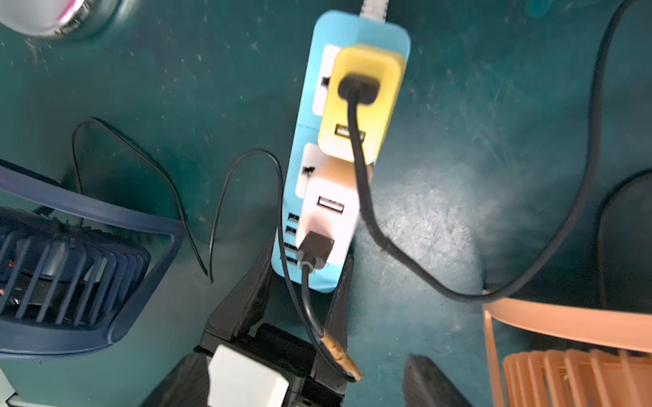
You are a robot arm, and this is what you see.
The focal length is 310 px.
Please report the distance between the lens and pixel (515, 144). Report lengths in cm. 19.3 cm
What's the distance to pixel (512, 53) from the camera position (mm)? 177 mm
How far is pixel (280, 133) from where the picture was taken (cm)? 21.5 cm
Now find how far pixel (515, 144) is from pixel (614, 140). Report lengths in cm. 4.5 cm
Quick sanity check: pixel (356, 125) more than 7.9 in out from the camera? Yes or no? no
